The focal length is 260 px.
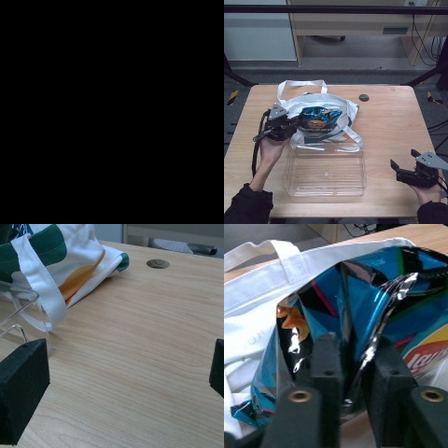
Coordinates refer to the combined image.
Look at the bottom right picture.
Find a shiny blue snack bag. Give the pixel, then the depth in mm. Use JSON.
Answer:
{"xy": [404, 297], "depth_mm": 95}

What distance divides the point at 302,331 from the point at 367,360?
5.0 centimetres

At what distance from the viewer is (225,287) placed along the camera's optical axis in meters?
0.266

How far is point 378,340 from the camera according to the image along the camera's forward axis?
9.3 centimetres

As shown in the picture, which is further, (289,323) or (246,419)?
(246,419)

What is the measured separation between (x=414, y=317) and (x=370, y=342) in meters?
0.022

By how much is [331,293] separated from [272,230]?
1.779 m

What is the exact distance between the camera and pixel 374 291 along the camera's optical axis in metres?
0.094

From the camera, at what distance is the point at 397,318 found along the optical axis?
0.099 m

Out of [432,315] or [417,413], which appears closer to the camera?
[417,413]

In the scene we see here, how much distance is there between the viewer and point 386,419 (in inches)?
3.13

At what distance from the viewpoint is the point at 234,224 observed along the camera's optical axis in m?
1.733

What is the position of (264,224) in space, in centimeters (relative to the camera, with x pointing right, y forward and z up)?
(-48.4, 176.7, 75.6)

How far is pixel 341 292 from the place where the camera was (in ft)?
0.361

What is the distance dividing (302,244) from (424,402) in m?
1.677

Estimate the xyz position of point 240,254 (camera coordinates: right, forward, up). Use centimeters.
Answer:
(-14.2, 38.5, 12.1)

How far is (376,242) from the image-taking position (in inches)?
11.35

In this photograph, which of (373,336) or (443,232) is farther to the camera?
(443,232)
